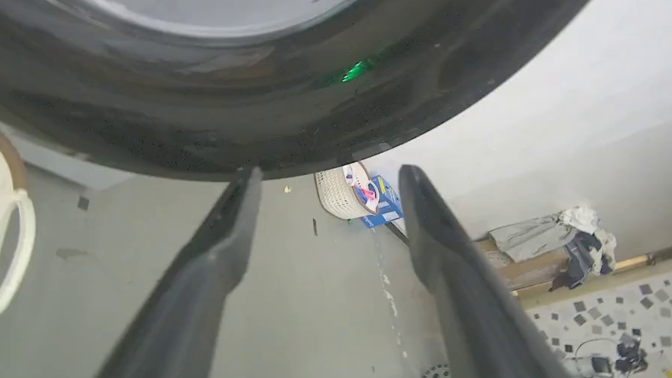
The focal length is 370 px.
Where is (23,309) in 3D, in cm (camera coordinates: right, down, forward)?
(-38.6, 15.0, 45.2)

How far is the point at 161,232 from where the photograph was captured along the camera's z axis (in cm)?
68.3

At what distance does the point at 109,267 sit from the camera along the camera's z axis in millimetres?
578

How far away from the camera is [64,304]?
50.1 cm

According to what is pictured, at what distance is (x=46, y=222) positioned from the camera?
50.3cm

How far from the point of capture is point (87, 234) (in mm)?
560

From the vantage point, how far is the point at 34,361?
17.68 inches

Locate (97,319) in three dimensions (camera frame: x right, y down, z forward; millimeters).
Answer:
(-342, 188, 537)

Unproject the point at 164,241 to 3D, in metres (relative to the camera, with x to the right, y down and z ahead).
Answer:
(-0.315, 0.096, 0.683)

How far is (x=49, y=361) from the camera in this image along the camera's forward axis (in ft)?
1.520

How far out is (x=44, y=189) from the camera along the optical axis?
51.3cm

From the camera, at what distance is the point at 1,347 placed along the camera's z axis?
1.382 feet
